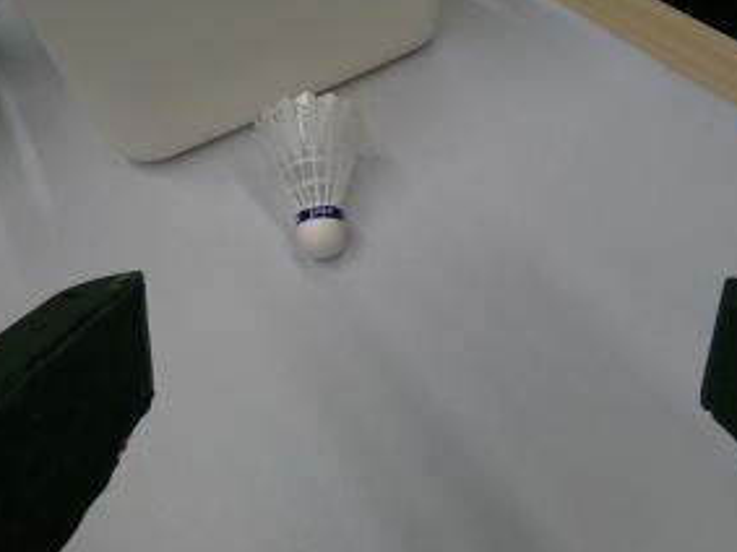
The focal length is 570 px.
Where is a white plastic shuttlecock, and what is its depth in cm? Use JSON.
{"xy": [303, 123], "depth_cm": 29.1}
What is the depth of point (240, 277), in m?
0.298
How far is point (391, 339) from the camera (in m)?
0.271
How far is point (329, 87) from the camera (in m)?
0.383
